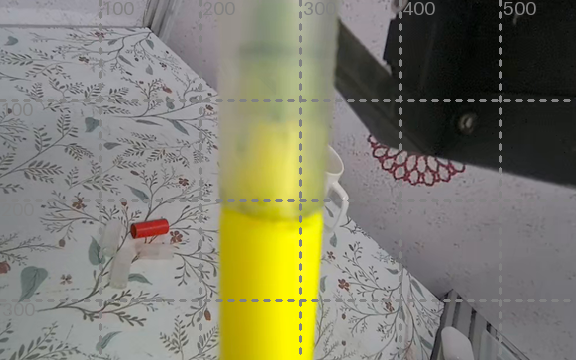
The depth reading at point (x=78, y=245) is 0.36 m.
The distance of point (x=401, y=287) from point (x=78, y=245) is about 0.45 m.
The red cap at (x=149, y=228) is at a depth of 0.40 m.
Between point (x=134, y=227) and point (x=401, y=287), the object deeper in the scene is point (x=401, y=287).
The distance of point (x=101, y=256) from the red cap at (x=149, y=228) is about 0.05 m.
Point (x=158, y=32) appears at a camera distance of 0.79 m.
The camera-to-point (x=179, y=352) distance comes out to 0.34 m.
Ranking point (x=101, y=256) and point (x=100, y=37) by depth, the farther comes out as point (x=100, y=37).
